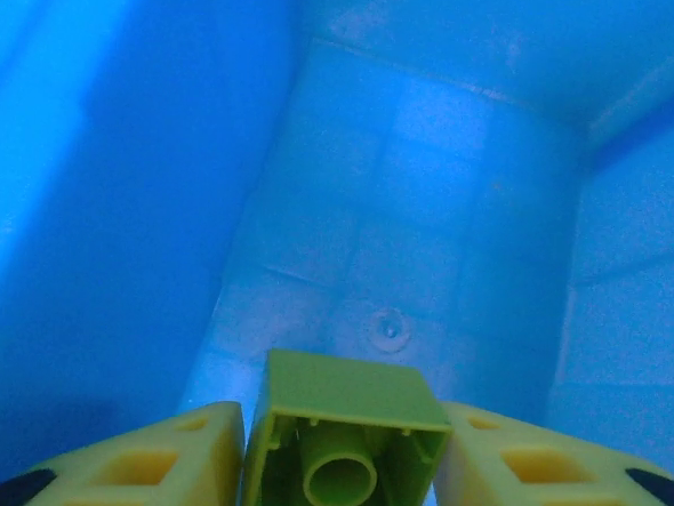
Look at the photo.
> How far off is the spot at (143, 103) from whoever took this picture? Measure in millimeters. Digits only.
81
> Depth-wise, the spot at (587, 403) or the spot at (186, 505): which comes first?
spot at (186, 505)
> What's the depth to the spot at (107, 129)? Measure in millimeters. Digits only.
73
> depth from camera for the spot at (48, 57)
Measure in millimeters. Digits only.
64
